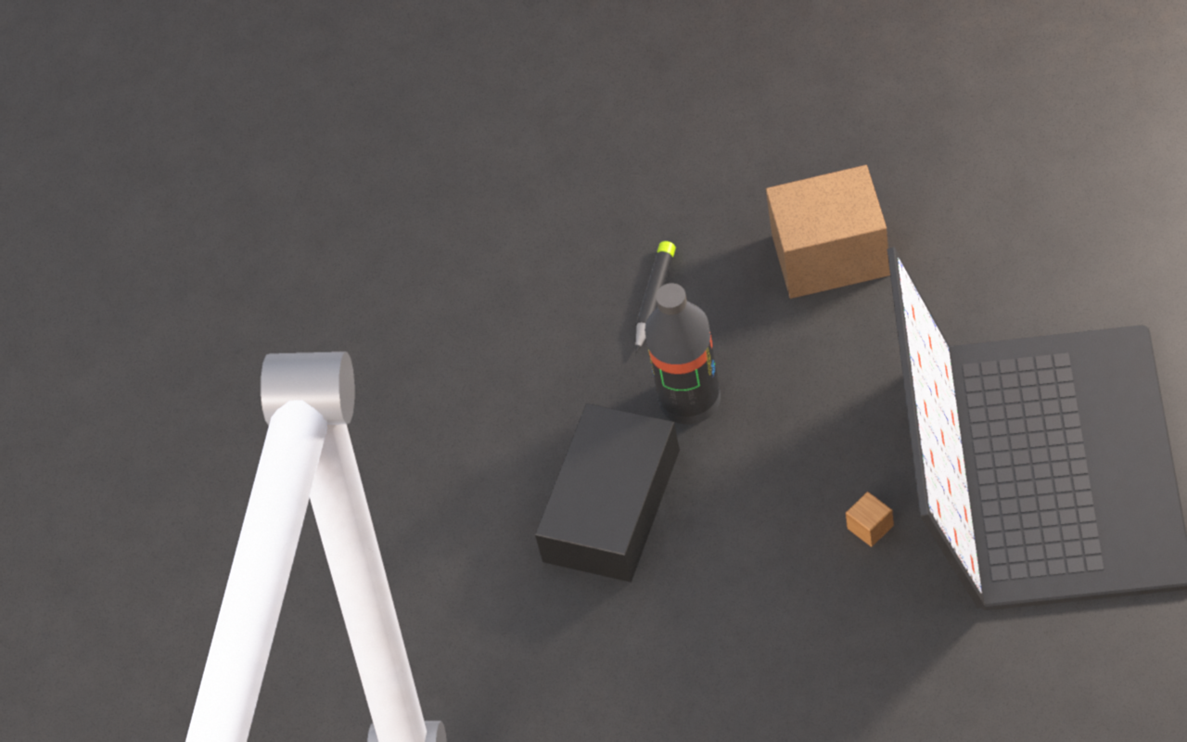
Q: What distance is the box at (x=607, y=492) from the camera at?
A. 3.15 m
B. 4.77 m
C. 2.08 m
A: A. 3.15 m
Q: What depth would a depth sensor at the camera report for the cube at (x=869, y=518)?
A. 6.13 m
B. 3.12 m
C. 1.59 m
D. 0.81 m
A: B. 3.12 m
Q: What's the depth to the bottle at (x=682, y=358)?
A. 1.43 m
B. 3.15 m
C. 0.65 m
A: B. 3.15 m
